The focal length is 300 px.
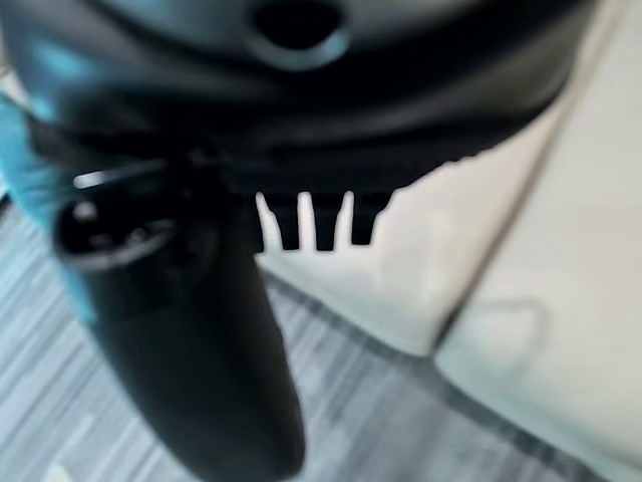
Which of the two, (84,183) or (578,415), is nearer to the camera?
(84,183)

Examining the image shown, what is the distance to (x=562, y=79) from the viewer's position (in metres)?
0.06

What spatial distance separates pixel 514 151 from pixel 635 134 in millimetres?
70

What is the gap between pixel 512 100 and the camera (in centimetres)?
5.6

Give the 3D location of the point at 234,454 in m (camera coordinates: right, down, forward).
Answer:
(-0.027, 0.063, 0.094)

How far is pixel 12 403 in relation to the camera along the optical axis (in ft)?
2.99

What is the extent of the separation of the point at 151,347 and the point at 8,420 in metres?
1.31

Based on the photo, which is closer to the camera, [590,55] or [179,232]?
[179,232]

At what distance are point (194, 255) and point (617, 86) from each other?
1.000 feet

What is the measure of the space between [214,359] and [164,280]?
2.6 cm

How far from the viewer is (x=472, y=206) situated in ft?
0.73

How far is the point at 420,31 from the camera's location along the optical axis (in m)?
0.04

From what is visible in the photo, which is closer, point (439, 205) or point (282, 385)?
point (282, 385)

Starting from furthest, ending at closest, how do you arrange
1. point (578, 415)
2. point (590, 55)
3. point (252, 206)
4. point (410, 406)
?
point (410, 406), point (590, 55), point (578, 415), point (252, 206)

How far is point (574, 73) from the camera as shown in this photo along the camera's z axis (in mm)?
230

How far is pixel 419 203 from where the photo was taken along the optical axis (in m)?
0.23

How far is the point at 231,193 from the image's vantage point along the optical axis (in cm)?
7.3

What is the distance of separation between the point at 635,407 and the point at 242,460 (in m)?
0.20

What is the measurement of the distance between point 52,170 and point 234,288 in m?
0.05

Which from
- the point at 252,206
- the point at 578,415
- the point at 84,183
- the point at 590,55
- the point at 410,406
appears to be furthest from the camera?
the point at 410,406

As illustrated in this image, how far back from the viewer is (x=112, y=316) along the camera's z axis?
0.07 metres

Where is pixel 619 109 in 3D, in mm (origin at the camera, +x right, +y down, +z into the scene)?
(207, -98, 206)

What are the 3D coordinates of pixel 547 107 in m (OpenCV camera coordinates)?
(0.047, -0.030, 0.062)
